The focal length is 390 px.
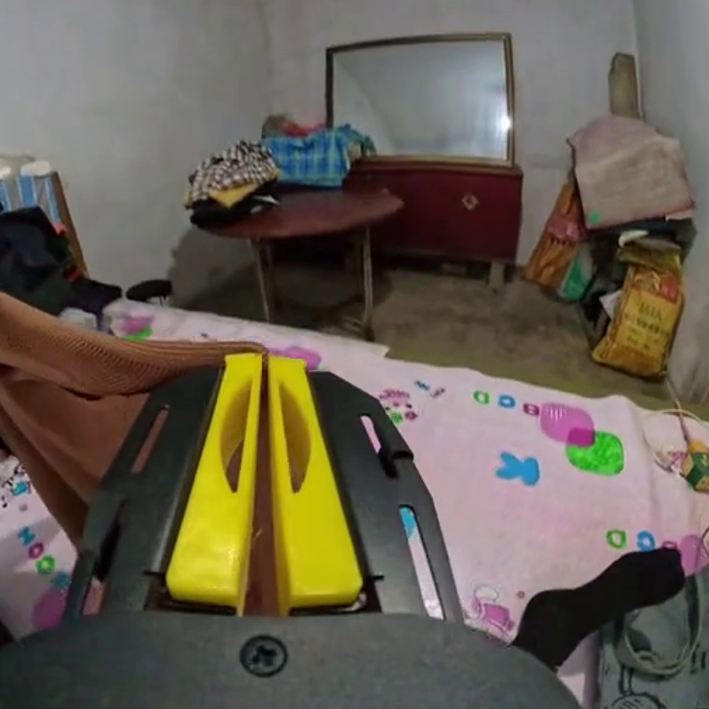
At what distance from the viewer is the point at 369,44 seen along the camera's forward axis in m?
2.64

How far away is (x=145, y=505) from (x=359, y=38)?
364.3 cm

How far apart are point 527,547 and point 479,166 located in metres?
2.72

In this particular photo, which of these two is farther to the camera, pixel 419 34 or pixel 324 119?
pixel 324 119

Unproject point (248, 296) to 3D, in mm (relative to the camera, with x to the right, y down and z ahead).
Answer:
(-744, -420, 2722)

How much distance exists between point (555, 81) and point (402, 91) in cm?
119.6

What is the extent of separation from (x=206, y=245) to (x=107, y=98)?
1.30 m

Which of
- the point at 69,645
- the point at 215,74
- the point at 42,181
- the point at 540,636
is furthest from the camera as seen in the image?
the point at 215,74

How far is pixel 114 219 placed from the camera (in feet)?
6.35

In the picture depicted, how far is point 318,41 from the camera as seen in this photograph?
271.8 cm

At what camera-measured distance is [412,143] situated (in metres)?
2.94

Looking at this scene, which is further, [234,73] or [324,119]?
[324,119]

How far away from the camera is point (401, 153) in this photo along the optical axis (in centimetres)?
300.1

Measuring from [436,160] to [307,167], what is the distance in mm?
961

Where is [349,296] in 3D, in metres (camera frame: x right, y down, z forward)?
(-0.025, -0.394, 2.680)

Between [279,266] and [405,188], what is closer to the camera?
[405,188]

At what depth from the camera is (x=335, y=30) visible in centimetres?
263.5

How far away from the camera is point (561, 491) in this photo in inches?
25.68

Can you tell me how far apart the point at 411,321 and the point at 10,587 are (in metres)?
2.33

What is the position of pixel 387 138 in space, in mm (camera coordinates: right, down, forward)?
(339, -1745, 2980)

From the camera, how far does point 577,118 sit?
8.082 ft

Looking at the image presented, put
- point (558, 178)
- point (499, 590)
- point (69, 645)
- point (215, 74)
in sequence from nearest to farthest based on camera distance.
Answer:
point (69, 645) → point (499, 590) → point (215, 74) → point (558, 178)

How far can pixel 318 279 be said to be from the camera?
293.4 cm
